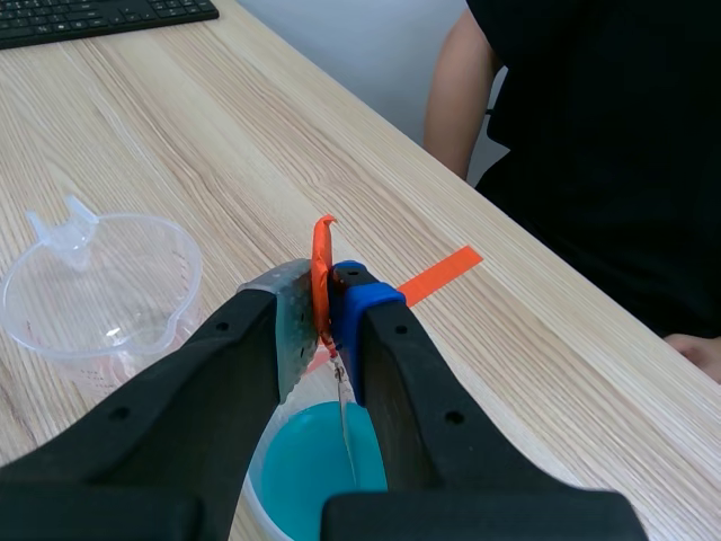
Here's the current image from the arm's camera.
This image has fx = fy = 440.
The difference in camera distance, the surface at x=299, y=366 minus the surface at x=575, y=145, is -403mm.
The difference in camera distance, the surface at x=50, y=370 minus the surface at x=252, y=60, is -268mm.
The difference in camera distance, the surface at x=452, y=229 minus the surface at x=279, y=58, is -152mm.
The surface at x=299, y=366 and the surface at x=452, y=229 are 306mm apart.
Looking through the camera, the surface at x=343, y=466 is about 240mm away.
